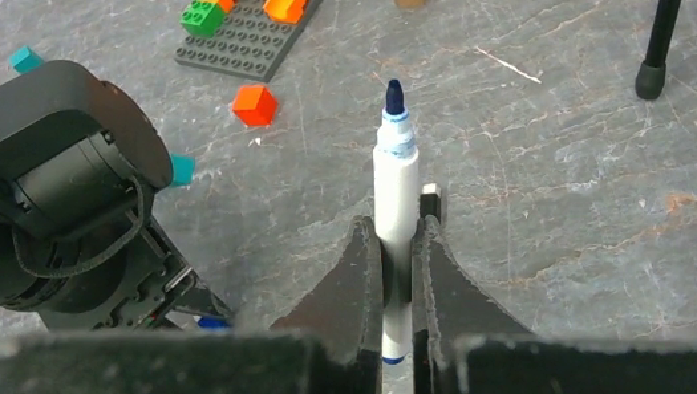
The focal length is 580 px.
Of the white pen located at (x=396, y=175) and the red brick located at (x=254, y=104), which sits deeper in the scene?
The farther one is the red brick.
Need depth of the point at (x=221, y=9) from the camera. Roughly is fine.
Around 59 centimetres.
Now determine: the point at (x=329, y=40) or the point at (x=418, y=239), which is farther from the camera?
That's the point at (x=329, y=40).
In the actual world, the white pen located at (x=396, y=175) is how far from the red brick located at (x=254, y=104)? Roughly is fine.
They're about 40 centimetres apart.
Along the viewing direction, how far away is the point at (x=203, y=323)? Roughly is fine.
Approximately 42 centimetres.
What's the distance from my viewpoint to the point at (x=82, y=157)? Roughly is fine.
25 centimetres, roughly.
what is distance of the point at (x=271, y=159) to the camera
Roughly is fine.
Somewhere near 49 centimetres.
